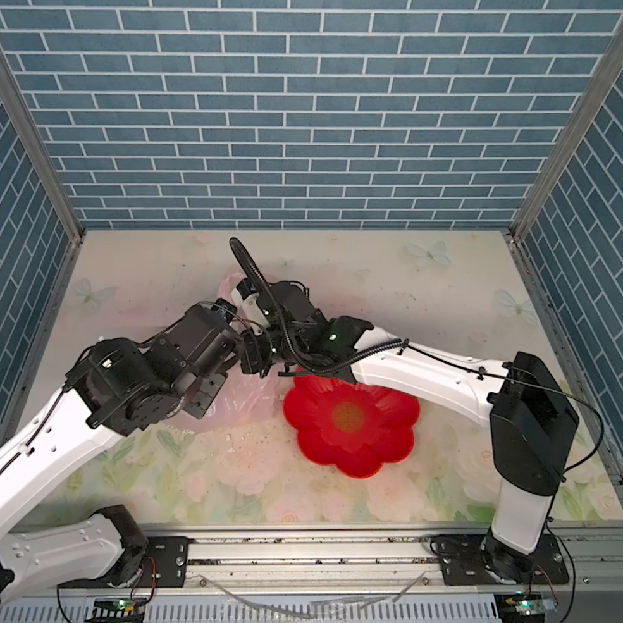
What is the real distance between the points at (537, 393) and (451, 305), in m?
0.597
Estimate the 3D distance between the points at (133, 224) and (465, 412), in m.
1.007
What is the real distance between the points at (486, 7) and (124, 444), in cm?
104.6
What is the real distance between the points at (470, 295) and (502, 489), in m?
0.610
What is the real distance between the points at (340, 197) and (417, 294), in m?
0.309
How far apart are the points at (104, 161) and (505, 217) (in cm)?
104.0
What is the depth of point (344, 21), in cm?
85.8
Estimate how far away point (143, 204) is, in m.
1.209
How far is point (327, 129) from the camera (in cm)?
103.8
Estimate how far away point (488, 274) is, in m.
1.174
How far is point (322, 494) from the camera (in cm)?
82.4
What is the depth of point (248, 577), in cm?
74.0
